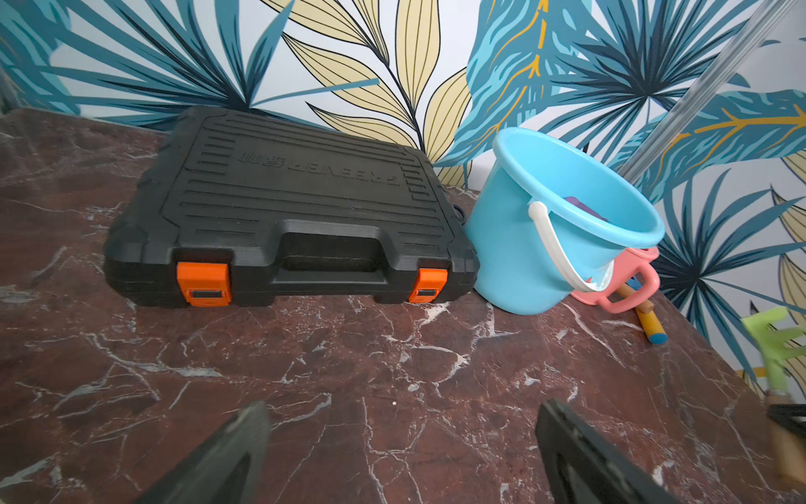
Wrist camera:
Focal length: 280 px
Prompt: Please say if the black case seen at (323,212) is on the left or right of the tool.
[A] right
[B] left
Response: B

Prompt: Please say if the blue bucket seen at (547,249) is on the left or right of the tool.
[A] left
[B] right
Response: B

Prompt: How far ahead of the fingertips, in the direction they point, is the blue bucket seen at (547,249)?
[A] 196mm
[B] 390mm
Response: A

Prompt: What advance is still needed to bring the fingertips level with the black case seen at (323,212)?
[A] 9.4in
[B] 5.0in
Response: A

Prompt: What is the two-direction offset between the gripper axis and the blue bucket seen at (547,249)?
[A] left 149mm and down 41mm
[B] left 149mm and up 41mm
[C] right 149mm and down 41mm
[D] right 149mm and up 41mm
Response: C

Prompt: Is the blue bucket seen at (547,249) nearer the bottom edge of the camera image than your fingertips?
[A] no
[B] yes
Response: A

